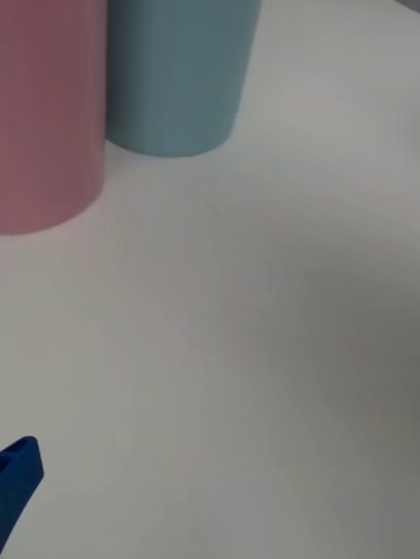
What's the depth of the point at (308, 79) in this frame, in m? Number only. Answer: 0.642
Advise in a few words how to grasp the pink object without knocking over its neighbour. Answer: grip its sides gently, lift straight up
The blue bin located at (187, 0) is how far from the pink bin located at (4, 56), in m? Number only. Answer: 0.154
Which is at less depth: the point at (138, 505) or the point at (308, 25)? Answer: point at (138, 505)
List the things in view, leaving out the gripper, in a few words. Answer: pink cylindrical container, teal tapered container, white surface
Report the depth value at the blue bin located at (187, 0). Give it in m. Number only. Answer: 0.405
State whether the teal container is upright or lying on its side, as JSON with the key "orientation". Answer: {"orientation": "upright"}
